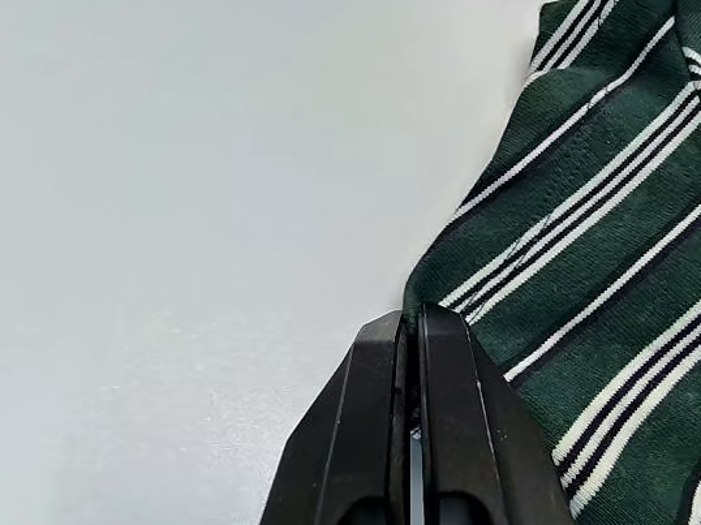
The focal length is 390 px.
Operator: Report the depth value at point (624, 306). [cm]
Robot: 9.4 centimeters, roughly.
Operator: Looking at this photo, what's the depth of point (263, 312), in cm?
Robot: Estimated at 10.6 centimeters.
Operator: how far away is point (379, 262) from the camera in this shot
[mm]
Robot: It's about 112 millimeters away.
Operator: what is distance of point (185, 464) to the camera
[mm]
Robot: Around 92 millimeters.
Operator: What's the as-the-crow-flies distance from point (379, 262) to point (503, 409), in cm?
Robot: About 6.0 centimeters.
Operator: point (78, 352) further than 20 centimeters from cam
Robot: Nope
